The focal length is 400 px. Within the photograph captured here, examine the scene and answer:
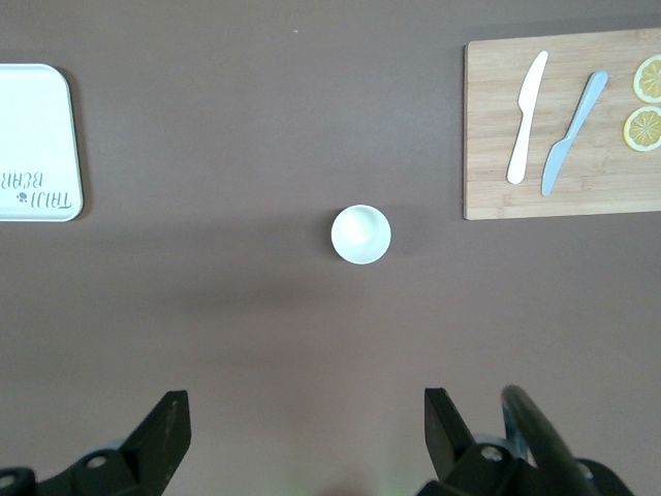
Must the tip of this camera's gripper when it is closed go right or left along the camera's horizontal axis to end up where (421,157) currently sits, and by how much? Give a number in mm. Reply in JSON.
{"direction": "right", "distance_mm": 138}

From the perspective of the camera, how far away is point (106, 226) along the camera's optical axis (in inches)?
23.82

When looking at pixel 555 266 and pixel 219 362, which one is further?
pixel 219 362

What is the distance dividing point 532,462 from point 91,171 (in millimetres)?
656

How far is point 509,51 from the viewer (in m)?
0.531

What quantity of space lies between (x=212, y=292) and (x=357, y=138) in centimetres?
32.1

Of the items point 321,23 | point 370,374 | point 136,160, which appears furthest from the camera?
point 370,374

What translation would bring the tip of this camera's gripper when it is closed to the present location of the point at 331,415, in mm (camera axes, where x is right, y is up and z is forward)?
(8, -214, 492)

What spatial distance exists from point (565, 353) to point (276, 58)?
0.623 m

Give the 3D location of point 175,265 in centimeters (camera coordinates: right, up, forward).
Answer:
(-24.3, -2.4, 61.4)

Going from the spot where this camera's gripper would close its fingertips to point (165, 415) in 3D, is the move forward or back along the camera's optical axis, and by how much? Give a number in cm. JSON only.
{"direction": "back", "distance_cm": 3.5}

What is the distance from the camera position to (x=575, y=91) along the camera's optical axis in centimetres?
53.8

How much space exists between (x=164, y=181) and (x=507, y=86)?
504 millimetres

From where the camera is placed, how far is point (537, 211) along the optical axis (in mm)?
570

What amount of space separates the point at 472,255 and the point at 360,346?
0.726 feet

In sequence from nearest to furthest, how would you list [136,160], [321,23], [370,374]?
[321,23] → [136,160] → [370,374]

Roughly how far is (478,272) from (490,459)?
0.534m

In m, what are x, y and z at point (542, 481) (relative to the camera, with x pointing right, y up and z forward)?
(0.053, -0.058, 0.099)

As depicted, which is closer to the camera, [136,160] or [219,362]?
[136,160]

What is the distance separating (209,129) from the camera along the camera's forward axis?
1.883 feet

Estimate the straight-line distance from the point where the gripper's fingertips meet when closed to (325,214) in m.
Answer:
0.444

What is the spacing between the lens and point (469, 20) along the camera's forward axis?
536 millimetres

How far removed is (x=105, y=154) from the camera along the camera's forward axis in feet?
1.917

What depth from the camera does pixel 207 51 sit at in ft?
1.817

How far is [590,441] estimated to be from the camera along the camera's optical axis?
65.3cm

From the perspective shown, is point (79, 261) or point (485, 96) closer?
point (485, 96)

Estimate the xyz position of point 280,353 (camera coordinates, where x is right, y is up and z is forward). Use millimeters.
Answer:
(-84, -166, 637)
